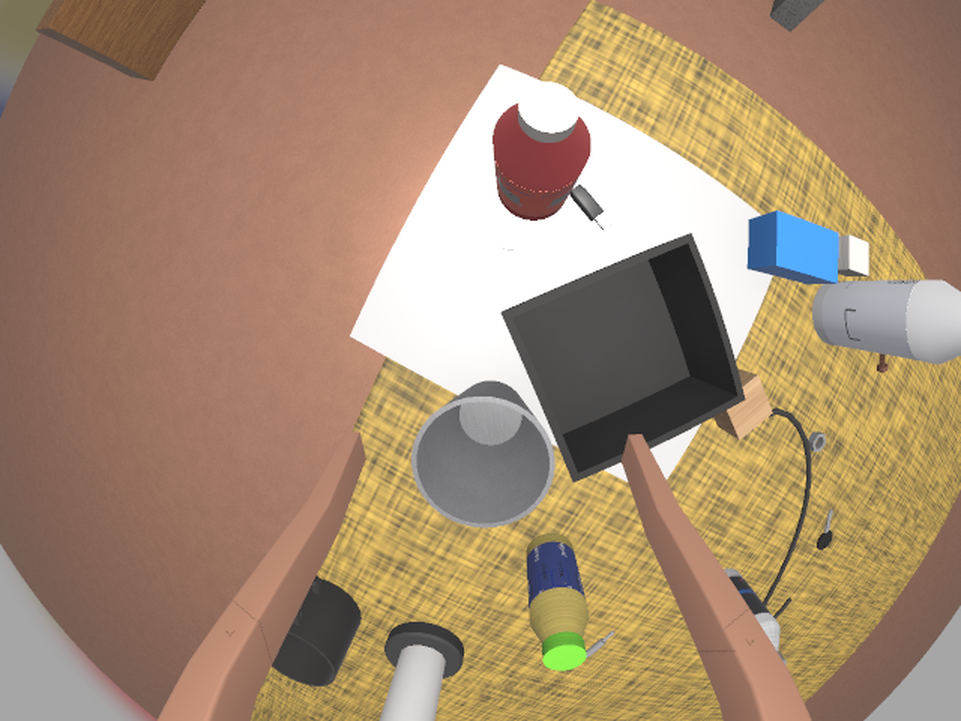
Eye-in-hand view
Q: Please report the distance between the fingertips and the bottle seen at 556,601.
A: 21.0 cm
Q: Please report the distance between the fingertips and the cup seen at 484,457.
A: 20.4 cm
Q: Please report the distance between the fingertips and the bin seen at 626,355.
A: 23.6 cm
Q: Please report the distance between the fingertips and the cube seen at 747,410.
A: 27.2 cm
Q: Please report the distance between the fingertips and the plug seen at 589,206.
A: 24.8 cm
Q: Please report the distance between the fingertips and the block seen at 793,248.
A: 31.3 cm
